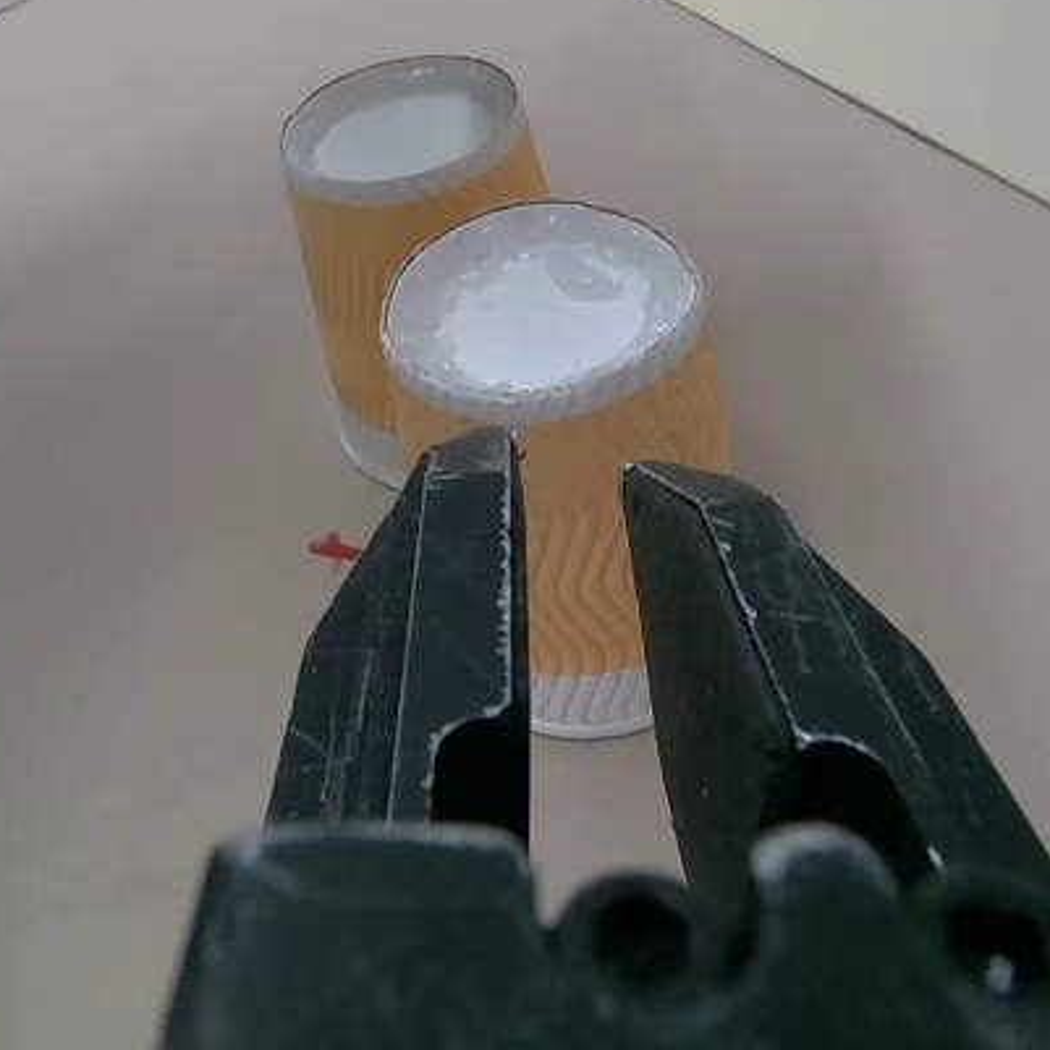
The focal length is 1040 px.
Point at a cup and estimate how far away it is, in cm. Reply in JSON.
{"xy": [551, 318], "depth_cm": 16.9}
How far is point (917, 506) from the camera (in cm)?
24.2
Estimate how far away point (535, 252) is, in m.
0.182
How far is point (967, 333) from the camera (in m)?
0.281
